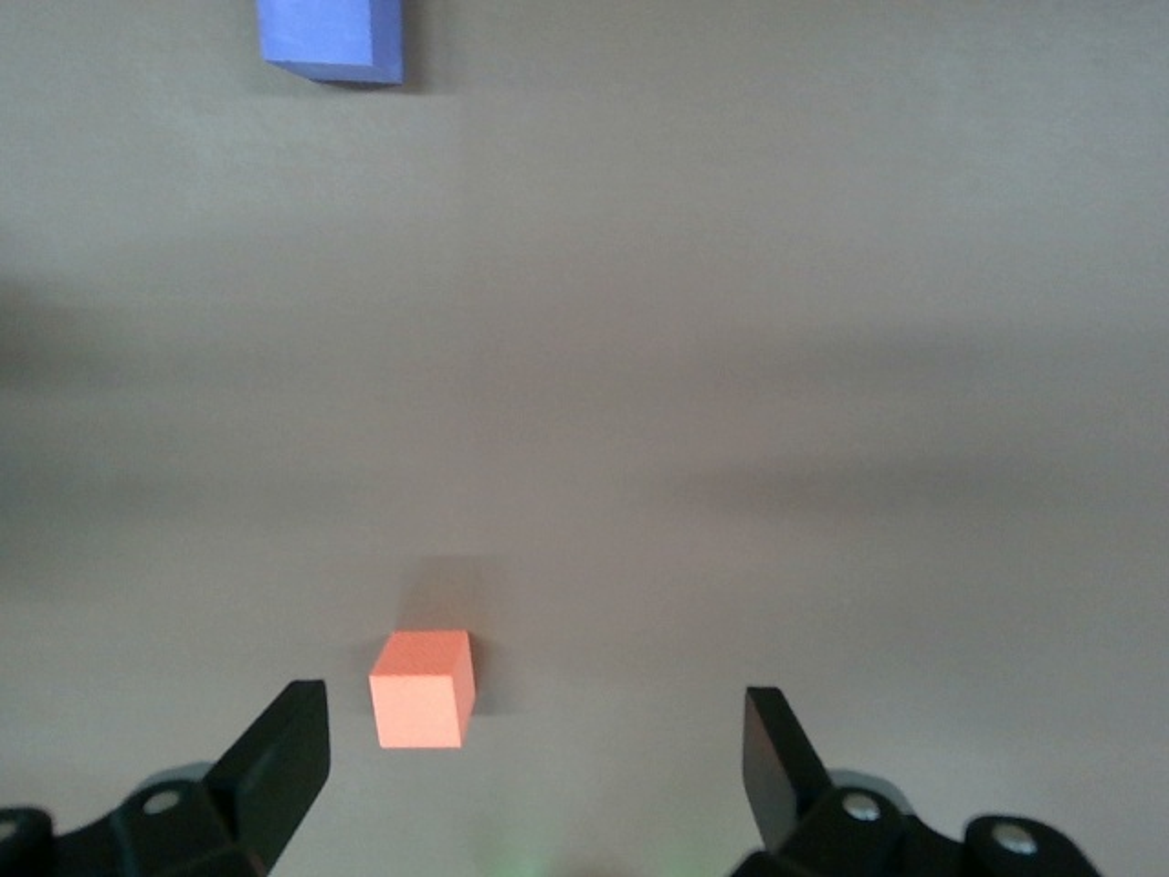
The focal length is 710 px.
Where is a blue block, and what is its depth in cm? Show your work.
Position in the image: (331, 41)
Opposite edges: (260, 42), (400, 42)
Span in pixels = 400 - 260 = 140 px
Real span ≈ 7.7 cm
Distance = focal length · real span / span in pixels = 710 · 7.7 / 140 = 39.0 cm
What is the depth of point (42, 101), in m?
0.440
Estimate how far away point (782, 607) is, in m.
0.546
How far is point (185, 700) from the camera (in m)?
0.582
